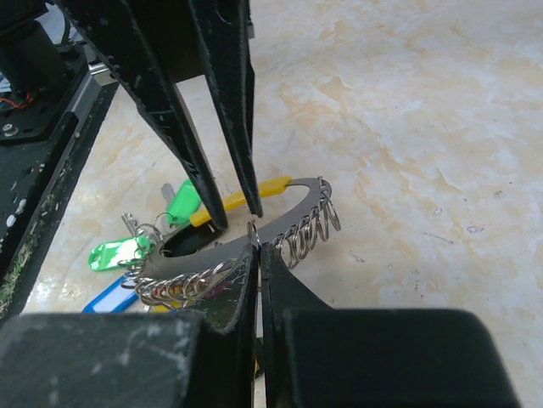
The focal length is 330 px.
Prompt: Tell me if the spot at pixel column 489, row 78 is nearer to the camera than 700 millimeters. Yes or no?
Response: yes

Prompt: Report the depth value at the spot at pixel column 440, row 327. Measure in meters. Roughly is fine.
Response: 0.03 meters

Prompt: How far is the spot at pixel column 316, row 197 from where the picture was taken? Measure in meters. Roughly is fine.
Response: 0.19 meters

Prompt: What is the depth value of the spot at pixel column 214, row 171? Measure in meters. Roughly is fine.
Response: 0.28 meters

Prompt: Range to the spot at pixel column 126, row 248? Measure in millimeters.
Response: 241 millimeters

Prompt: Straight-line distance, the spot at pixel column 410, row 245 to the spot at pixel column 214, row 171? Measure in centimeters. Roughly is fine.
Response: 16 centimeters

